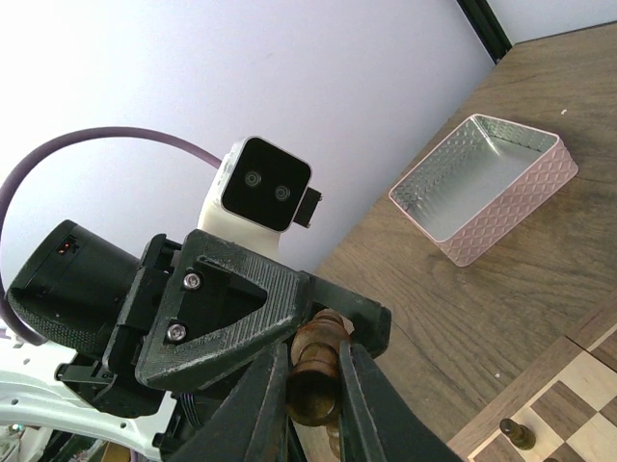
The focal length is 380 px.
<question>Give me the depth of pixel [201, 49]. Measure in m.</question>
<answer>I'd estimate 0.588 m.</answer>
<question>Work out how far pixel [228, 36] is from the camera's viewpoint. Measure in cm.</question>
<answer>Pixel [228, 36] sits about 59.4 cm away.</answer>
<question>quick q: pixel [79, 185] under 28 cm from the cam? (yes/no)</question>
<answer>No.</answer>
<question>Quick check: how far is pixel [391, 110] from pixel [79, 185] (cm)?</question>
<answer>That's roughly 56.1 cm.</answer>
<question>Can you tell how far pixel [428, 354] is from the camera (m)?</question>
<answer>Approximately 0.404 m.</answer>
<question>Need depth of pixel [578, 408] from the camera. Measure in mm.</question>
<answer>Around 260 mm.</answer>
